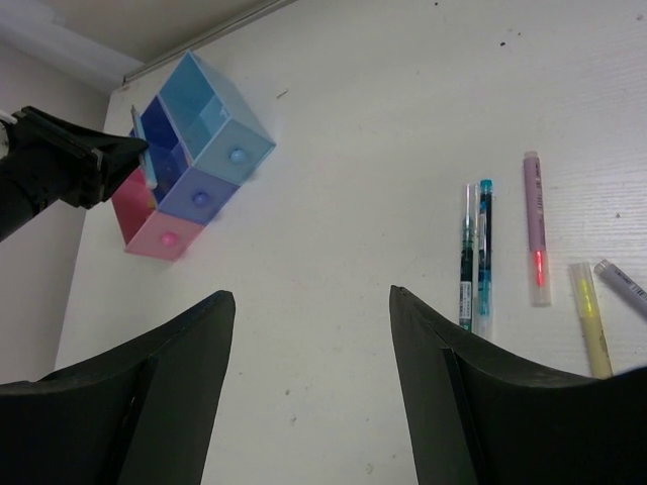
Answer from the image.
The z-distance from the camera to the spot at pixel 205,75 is 48.8 cm.
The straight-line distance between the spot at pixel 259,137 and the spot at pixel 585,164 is 32.9 cm.
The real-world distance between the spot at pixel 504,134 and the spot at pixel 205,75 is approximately 35.5 cm.
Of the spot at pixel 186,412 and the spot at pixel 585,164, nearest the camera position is the spot at pixel 186,412.
